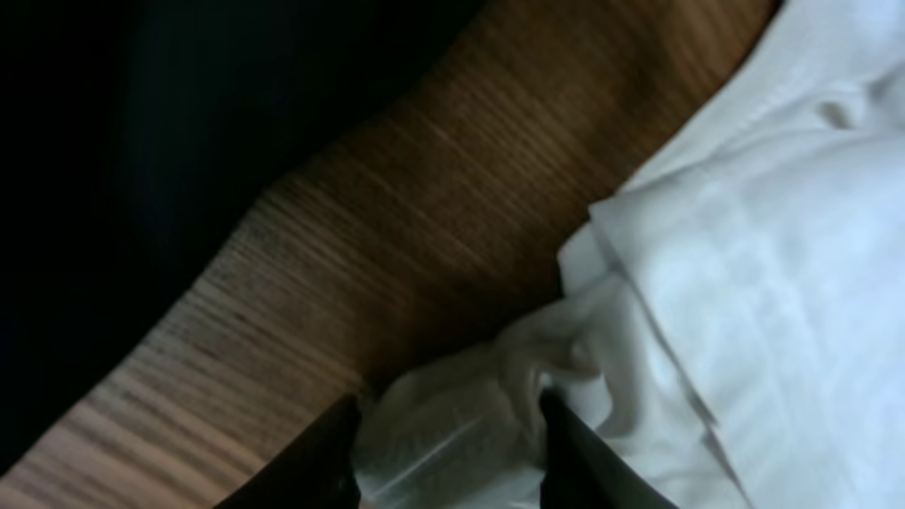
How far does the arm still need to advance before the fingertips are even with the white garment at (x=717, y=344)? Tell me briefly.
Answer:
Roughly 1.9 centimeters ahead of the tips.
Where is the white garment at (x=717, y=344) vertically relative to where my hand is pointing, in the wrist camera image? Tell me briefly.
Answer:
0.5 centimeters up relative to the gripper axis.
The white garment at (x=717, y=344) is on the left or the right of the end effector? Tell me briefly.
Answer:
That's right.
